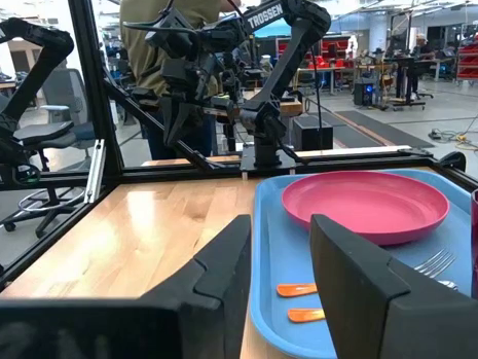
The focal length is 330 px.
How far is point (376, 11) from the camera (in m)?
4.882
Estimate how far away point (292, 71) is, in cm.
72.4
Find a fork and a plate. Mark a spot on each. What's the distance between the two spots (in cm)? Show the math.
Fork: pixel (290, 290), depth ≈ 36.0 cm
Plate: pixel (389, 206), depth ≈ 53.8 cm
Offset in the image plane ≈ 19.4 cm
Depth offset = 53.8 − 36.0 = 17.8 cm
Distance = √(offset in the image plane² + depth offset²) = √(19.4² + 17.8²) = 26.3 cm
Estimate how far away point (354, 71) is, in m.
5.030
